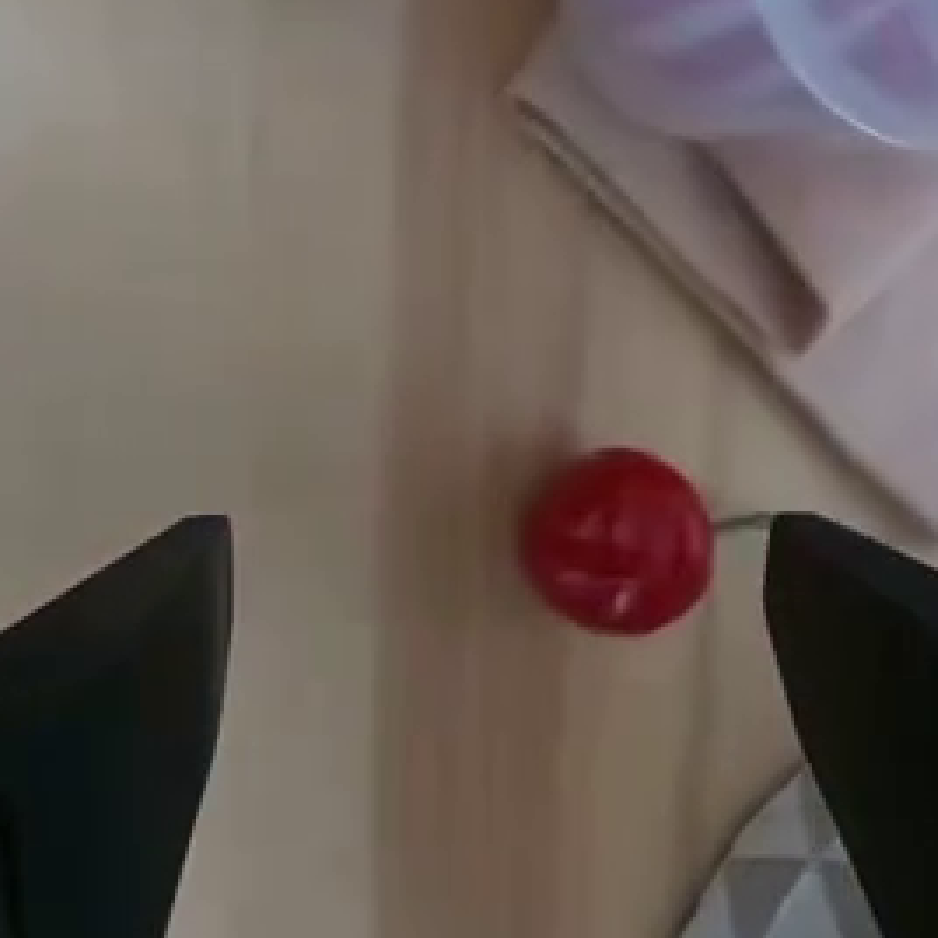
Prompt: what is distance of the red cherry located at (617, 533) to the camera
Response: 14 cm

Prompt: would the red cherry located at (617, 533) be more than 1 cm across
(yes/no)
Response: yes

